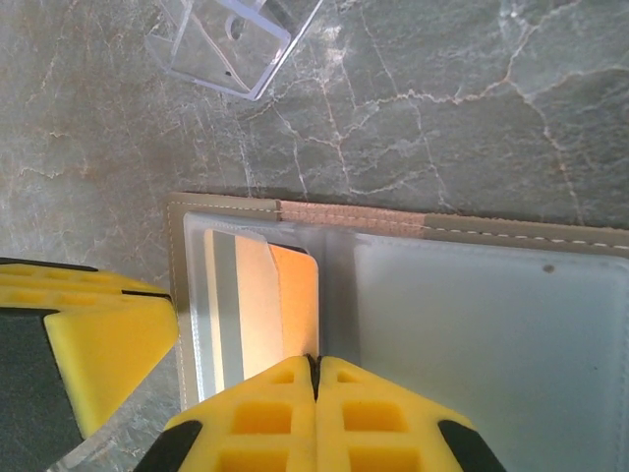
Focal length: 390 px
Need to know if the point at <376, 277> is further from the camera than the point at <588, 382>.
yes
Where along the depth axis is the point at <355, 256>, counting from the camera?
The depth is 0.097 m.
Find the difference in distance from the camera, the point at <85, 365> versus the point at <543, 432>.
0.021 m, approximately.
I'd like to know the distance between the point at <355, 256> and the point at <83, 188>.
About 0.163 m.
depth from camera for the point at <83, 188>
I'd say 0.193 m.
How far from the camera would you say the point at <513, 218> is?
The depth is 0.076 m.
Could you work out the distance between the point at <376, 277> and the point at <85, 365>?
Roughly 0.079 m in a straight line.
